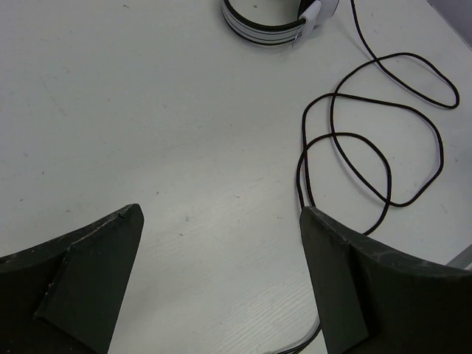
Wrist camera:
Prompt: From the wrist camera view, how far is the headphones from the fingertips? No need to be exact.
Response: 36 cm.

